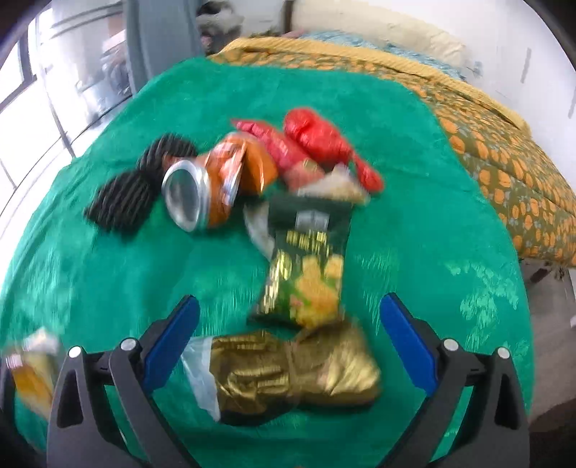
If you pan a magnifier upward starting at the photo's bottom edge, which of the dark green snack packet at pixel column 310, row 229 or the gold-and-black wrapper does it pass over first?
The gold-and-black wrapper
Moving your eyes downward from the top of the picture, which do you hit first: the dark green snack packet at pixel column 310, row 229 or the gold-and-black wrapper?
The dark green snack packet
